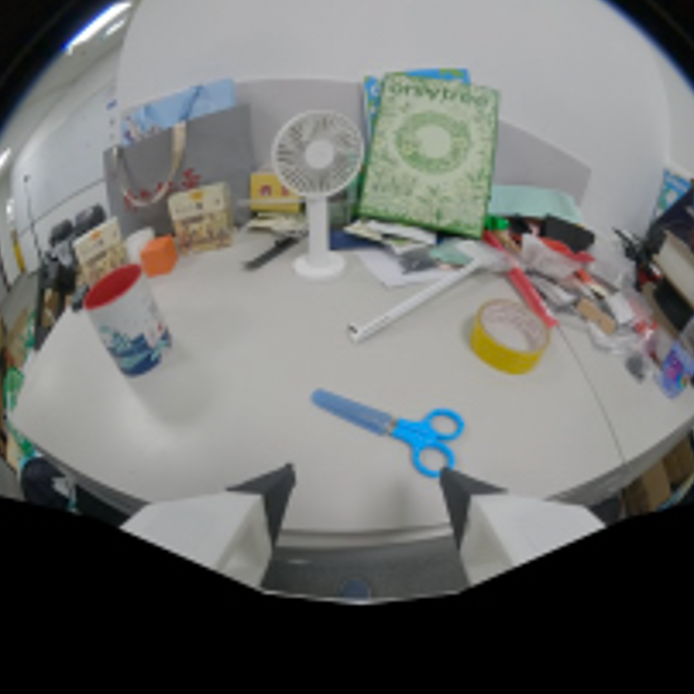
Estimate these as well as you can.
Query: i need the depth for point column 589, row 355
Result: 28.1 cm.
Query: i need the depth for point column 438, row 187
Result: 40.9 cm.
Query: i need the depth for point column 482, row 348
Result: 27.8 cm.
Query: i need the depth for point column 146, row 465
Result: 19.8 cm.
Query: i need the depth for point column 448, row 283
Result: 33.4 cm.
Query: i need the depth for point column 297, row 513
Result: 18.4 cm.
